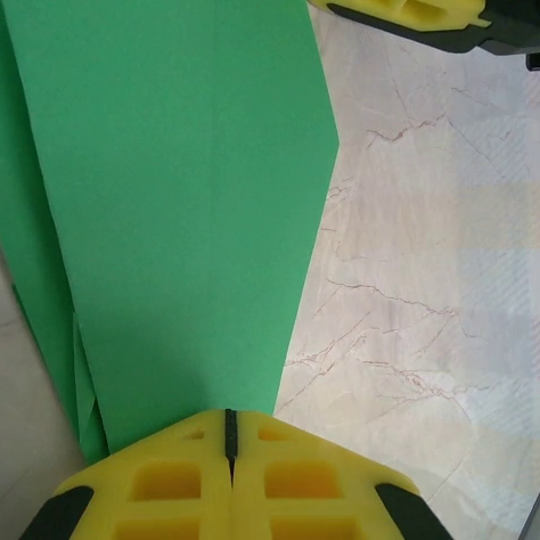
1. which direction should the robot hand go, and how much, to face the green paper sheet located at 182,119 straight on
Needs 0.010 m left and 0.060 m up to point at the green paper sheet located at 182,119.
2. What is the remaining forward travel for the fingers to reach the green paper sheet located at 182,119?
Approximately 0.024 m.
